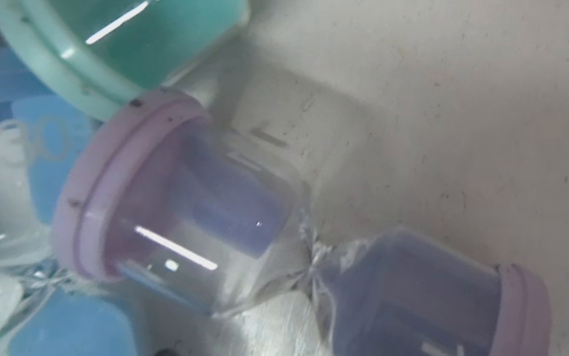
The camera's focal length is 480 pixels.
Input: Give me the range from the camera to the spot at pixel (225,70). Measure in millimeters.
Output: 129
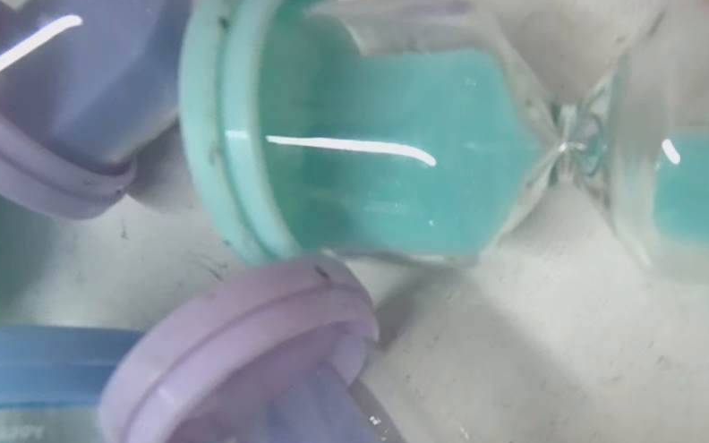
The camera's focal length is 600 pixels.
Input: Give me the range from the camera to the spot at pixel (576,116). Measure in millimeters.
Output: 99
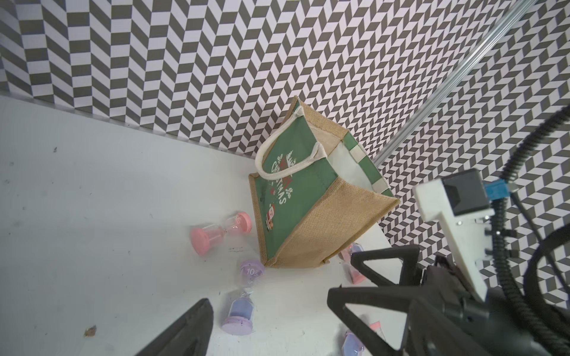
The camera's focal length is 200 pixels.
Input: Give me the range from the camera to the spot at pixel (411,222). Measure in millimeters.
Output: 771
